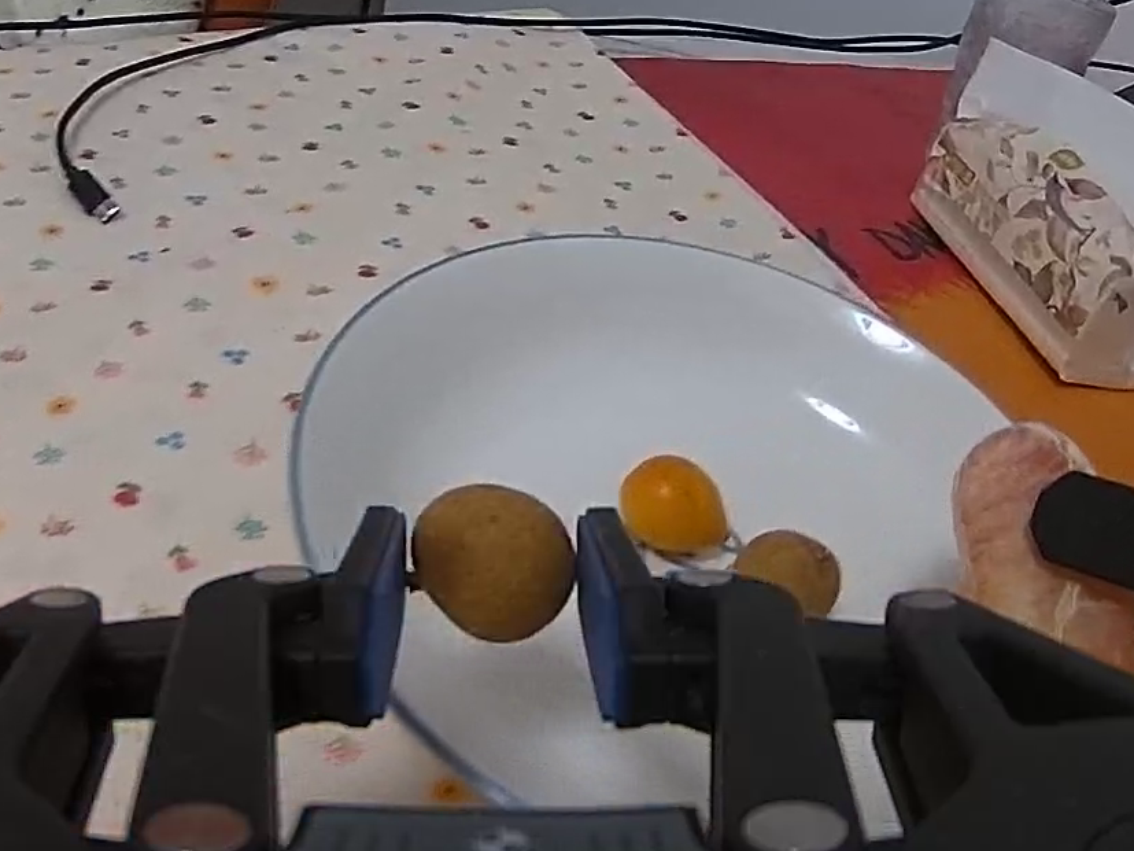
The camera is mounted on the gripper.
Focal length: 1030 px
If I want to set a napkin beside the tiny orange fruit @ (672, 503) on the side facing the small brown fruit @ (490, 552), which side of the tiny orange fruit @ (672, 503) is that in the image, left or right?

left

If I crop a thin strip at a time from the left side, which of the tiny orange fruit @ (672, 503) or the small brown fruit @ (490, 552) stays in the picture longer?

the tiny orange fruit

